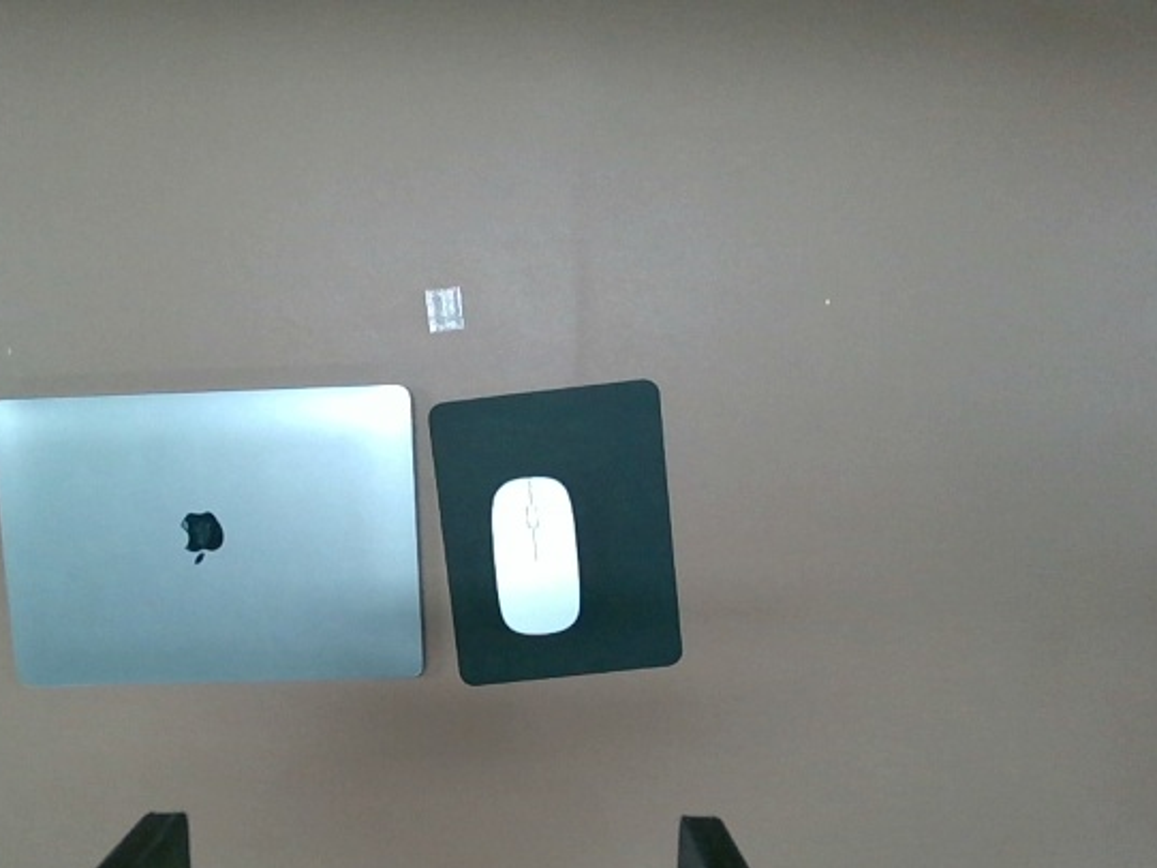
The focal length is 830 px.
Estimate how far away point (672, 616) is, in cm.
59.9
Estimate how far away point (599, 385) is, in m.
0.581
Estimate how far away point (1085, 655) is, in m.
0.595
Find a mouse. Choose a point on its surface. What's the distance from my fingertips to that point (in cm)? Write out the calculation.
Where the fingertips would meet: pixel (435, 835), depth ~ 16.4 cm
Mouse: pixel (537, 554), depth ~ 59.6 cm
Ahead = object depth - fingertip depth = 59.6 - 16.4 = 43.2 cm
Right of the fingertips ~ 4.6 cm
Down from the fingertips ~ -3.9 cm
Straight-line distance = sqrt(ahead**2 + right**2 + down**2) = sqrt(43.2**2 + 4.6**2 + (-3.9)**2) = 43.6 cm
